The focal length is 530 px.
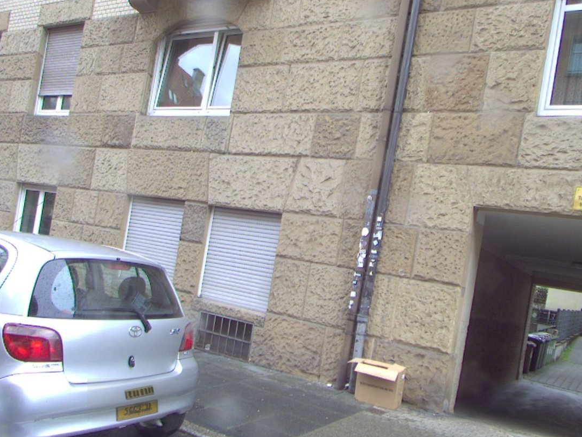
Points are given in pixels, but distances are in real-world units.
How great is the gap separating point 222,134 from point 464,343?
4.66 meters

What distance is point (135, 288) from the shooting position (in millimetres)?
4072

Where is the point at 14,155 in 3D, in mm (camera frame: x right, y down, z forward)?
(-5714, -1229, 11407)

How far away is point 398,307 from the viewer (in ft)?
21.1

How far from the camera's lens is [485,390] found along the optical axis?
10.6 metres

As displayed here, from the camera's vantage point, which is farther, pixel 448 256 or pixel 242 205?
pixel 242 205

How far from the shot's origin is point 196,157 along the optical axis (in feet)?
28.5

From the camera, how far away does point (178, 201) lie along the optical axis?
8.85m

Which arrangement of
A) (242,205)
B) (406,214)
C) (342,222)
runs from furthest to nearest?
(242,205) → (342,222) → (406,214)

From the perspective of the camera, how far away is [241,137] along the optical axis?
823 centimetres

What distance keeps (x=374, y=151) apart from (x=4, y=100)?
899cm

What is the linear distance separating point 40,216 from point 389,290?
25.6 ft

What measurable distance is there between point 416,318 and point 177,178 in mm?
4582

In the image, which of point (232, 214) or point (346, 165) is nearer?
point (346, 165)

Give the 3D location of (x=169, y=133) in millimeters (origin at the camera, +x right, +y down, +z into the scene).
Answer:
(-2007, -1332, 9065)

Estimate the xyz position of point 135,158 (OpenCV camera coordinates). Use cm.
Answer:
(-268, -98, 943)

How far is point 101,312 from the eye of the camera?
140 inches

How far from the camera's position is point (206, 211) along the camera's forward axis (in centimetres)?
838

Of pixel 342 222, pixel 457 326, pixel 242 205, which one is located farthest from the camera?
pixel 242 205

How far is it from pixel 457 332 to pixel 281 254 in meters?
2.63

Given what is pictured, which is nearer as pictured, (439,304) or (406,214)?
(439,304)

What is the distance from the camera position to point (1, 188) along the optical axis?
1155cm

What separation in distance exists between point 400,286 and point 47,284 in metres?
4.25
